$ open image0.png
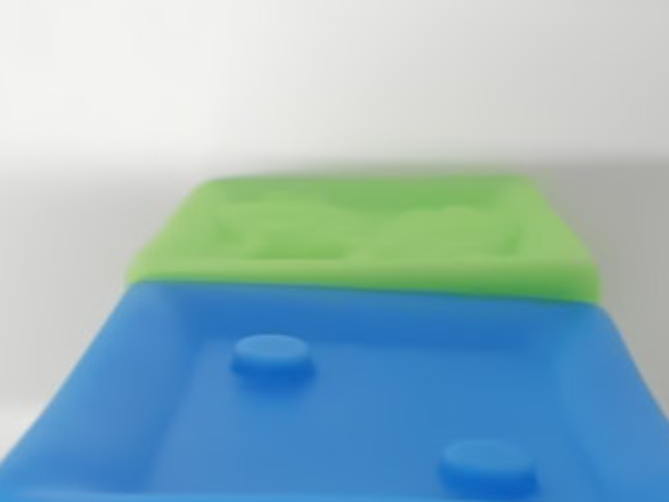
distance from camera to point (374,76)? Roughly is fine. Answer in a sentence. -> From the look of it, point (374,76) is 6 inches from the camera.
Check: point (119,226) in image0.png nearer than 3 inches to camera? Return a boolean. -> false
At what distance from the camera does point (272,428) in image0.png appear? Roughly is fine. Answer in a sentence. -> Point (272,428) in image0.png lies at roughly 3 inches from the camera.
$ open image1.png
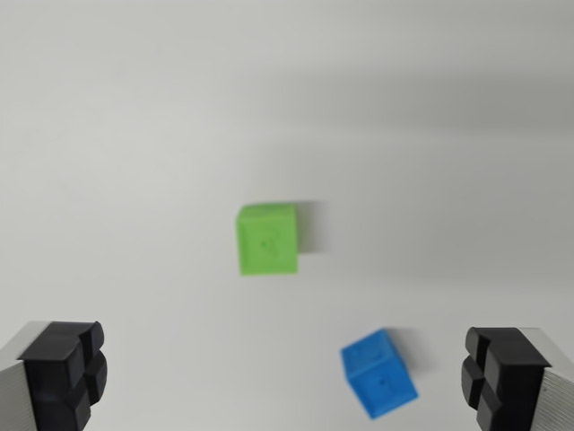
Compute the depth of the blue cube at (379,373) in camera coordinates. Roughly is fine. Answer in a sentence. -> The distance from the camera to the blue cube at (379,373) is 17 inches.
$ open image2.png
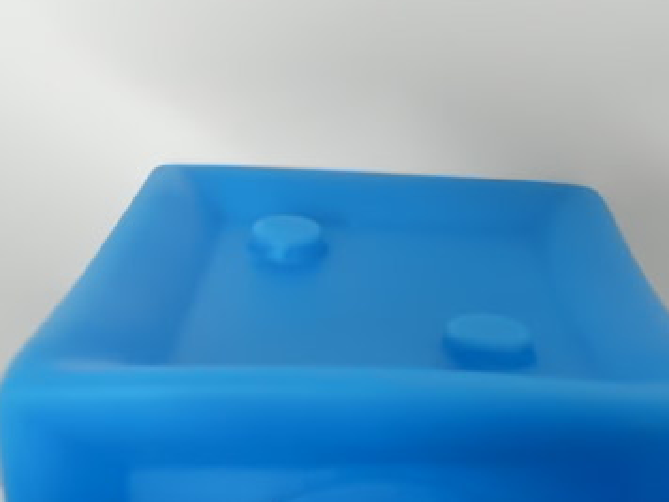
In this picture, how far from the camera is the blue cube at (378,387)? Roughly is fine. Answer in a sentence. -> Along the camera's viewing axis, the blue cube at (378,387) is 3 inches out.
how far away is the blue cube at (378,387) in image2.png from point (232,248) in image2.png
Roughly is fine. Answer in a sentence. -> The straight-line distance between point (232,248) in image2.png and the blue cube at (378,387) in image2.png is 1 inch.
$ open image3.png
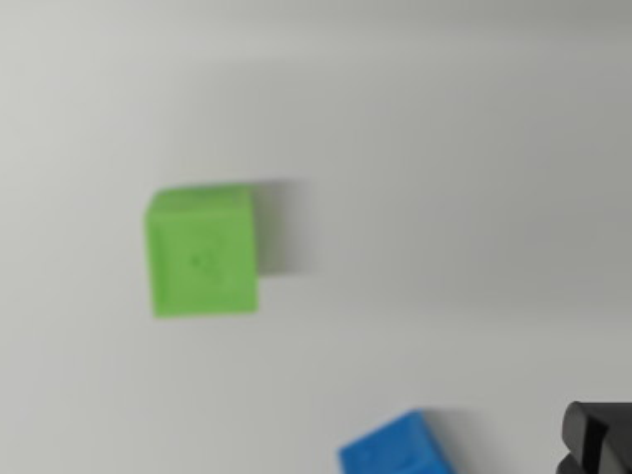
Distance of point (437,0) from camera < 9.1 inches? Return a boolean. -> false
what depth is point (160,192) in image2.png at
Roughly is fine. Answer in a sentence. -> The estimated depth of point (160,192) in image2.png from the camera is 4 inches.
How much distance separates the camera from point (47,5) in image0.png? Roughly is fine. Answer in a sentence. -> From where the picture was taken, point (47,5) in image0.png is about 6 inches away.
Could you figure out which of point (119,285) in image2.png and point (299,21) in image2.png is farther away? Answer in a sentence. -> Of point (119,285) in image2.png and point (299,21) in image2.png, the one farther from the camera is point (299,21) in image2.png.
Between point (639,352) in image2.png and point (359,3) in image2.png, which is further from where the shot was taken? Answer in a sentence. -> Of point (359,3) in image2.png and point (639,352) in image2.png, the more distant from the viewpoint is point (359,3) in image2.png.
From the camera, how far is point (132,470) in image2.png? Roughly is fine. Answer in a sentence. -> From the lens, point (132,470) in image2.png is about 3 inches away.
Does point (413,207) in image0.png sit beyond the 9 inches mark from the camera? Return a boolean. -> false
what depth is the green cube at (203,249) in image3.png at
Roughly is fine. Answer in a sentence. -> The green cube at (203,249) in image3.png has a depth from the camera of 16 inches.
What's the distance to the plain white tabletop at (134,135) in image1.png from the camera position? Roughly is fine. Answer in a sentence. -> The distance from the camera to the plain white tabletop at (134,135) in image1.png is 17 inches.
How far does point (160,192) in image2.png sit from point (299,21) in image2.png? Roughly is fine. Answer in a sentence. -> The 3D distance between point (299,21) in image2.png and point (160,192) in image2.png comes to 1 inch.
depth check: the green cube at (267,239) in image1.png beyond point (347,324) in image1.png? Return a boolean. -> false
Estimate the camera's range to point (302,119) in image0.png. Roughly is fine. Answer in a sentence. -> The distance between the camera and point (302,119) in image0.png comes out to 6 inches.
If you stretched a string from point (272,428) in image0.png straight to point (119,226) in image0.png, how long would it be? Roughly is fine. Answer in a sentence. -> In the real scene, point (272,428) in image0.png and point (119,226) in image0.png are separated by 4 inches, point to point.
